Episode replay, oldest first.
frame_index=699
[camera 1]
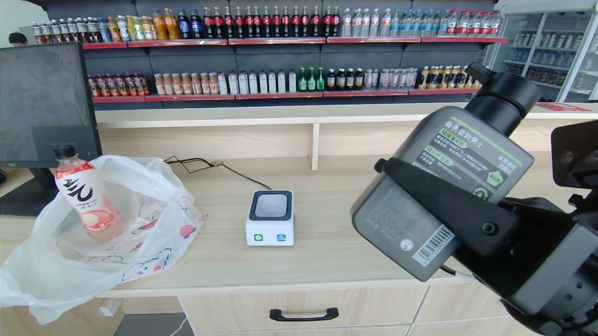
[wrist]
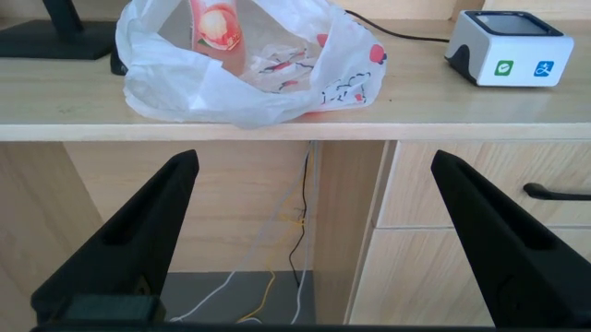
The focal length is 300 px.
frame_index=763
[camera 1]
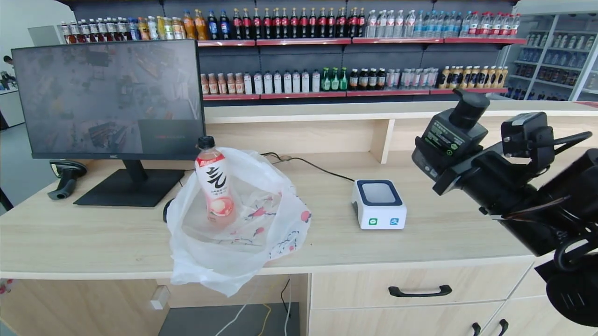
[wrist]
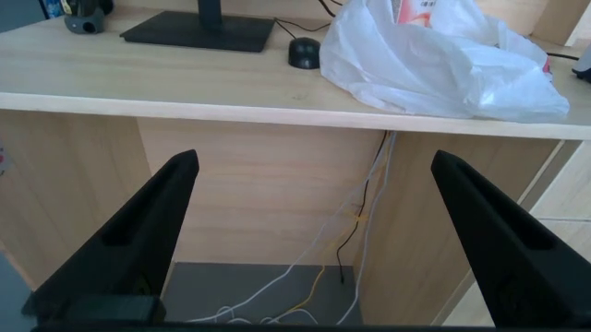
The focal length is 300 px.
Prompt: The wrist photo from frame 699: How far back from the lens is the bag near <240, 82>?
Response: 0.21 m

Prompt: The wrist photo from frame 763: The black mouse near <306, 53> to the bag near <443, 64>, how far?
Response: 0.21 m

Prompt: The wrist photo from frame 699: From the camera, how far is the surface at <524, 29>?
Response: 0.36 m

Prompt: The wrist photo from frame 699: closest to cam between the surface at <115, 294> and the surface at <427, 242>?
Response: The surface at <115, 294>

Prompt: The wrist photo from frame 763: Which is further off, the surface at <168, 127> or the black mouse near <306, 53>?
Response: The surface at <168, 127>

